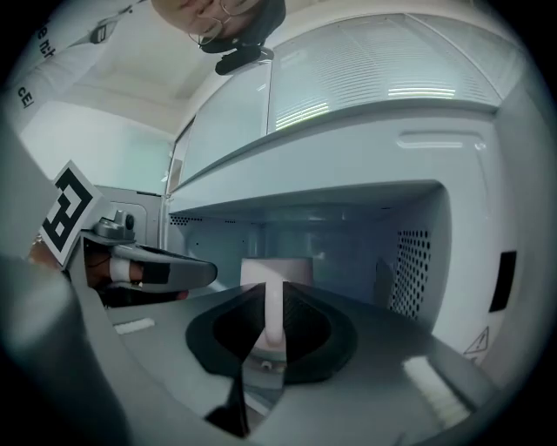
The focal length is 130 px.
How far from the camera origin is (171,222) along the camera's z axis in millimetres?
185

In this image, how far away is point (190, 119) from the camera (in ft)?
4.905

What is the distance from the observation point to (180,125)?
182.4 centimetres

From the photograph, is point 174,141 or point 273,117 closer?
point 273,117

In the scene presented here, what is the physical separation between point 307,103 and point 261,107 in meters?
0.280

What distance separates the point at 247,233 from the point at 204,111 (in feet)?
5.666

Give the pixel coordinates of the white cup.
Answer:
[277, 270]

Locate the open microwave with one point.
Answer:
(348, 227)

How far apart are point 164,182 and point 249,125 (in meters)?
2.306

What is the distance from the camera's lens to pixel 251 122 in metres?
0.610

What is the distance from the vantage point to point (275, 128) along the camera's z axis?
51.3 cm

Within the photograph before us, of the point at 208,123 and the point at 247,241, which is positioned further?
the point at 208,123

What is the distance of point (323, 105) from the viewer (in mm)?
401

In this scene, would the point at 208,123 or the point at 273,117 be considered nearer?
the point at 273,117

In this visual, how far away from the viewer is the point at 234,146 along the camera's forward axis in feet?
2.196

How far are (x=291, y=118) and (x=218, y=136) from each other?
0.637 meters

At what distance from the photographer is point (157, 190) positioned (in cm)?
181.8

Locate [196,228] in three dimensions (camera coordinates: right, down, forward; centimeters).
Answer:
(-15.8, 1.5, 22.8)

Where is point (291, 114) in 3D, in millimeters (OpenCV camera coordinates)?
(58, -459, 475)

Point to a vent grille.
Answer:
(409, 270)
